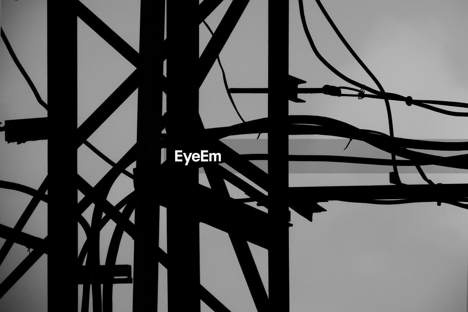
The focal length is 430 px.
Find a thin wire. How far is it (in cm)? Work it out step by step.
Position in the image: (225, 78)
Edge pixels: (204, 20), (242, 121)
Span in pixels = √((242 − 204)² + (121 − 20)²) = 108 px
Real span ≈ 48.0 cm
Depth = focal length × real span / span in pixels = 430 × 48.0 / 108 = 191.1 cm
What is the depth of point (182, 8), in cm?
126.2
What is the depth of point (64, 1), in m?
1.396
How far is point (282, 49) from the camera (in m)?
1.168
